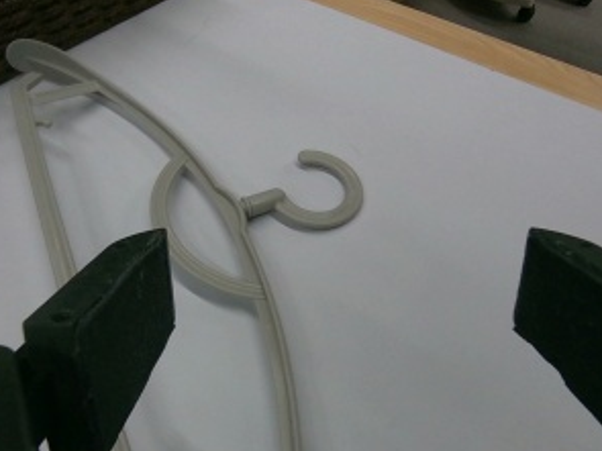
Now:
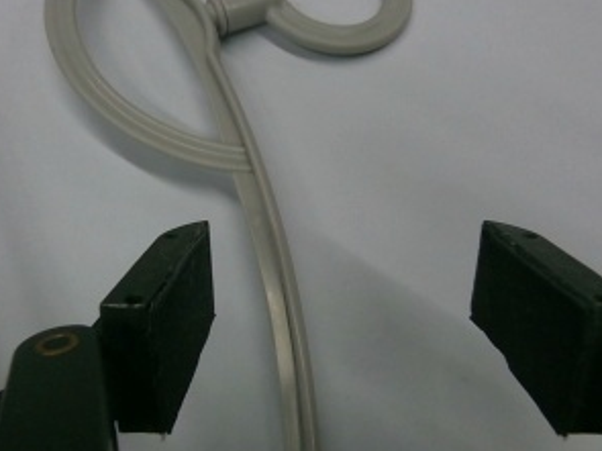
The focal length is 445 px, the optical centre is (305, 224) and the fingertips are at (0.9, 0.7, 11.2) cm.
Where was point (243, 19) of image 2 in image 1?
[261, 208]
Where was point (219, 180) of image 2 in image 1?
[245, 304]
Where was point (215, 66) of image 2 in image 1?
[244, 236]
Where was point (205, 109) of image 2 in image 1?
[238, 262]
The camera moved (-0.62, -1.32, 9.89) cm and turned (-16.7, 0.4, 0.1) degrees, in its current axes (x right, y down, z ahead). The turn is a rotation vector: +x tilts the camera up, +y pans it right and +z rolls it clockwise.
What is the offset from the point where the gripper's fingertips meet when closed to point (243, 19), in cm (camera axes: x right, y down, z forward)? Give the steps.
In image 1: (261, 208)
Lens distortion: small
With the camera's turn undone = (261, 208) rotated by (16.7, -0.4, -0.1) degrees = (255, 73)
Disparity in y = 73 − 19 = 54 px
Pixels from centre = 73 − 224 = -151 px
Depth = (focal length × move down − pixels from centre × move ahead) ÷ disparity = (445 × (-1.32) − (-151) × 9.89) ÷ 54 = (-587.4 − (-1493.39)) ÷ 54 = 905.99 ÷ 54 = 16.8 cm
Right of the camera = (x − centre x) × depth ÷ focal length = (243 − 305) × 16.8 ÷ 445 = -2.3 cm
Down from the camera = (y − centre y) × depth ÷ focal length = (19 − 224) × 16.8 ÷ 445 = -7.7 cm
Offset = (right, down, depth) − fingertips = (-2.3, -7.7, 16.8) − (0.9, 0.7, 11.2) = (-3.2, -8.4, 5.6) cm
Between the fingers? no
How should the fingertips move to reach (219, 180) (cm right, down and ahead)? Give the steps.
In image 1: (245, 304)
Lens distortion: small
With the camera's turn undone = (245, 304) rotated by (16.7, -0.4, -0.1) degrees = (242, 173)
Disparity in x = 242 − 219 = 23 px
Pixels from centre = 242 − 305 = -63 px
Depth = (focal length × move right − pixels from centre × move ahead) ÷ disparity = (445 × (-0.62) − (-63) × 9.89) ÷ 23 = (-275.9 − (-623.07)) ÷ 23 = 347.17 ÷ 23 = 15.1 cm
Right of the camera = (x − centre x) × depth ÷ focal length = (219 − 305) × 15.1 ÷ 445 = -2.9 cm
Down from the camera = (y − centre y) × depth ÷ focal length = (180 − 224) × 15.1 ÷ 445 = -1.5 cm
Offset = (right, down, depth) − fingertips = (-2.9, -1.5, 15.1) − (0.9, 0.7, 11.2) = (-3.8, -2.2, 3.9) cm
Between the fingers? no
